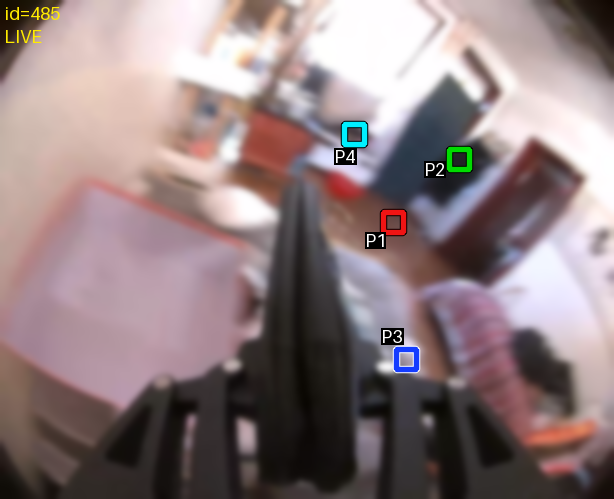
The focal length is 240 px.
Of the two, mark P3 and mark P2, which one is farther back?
Mark P2.

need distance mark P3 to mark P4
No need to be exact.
Roughly 8 feet.

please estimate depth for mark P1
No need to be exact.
Roughly 8 feet.

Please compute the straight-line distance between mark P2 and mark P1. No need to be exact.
Roughly 4 feet.

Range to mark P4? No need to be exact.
Roughly 7 feet.

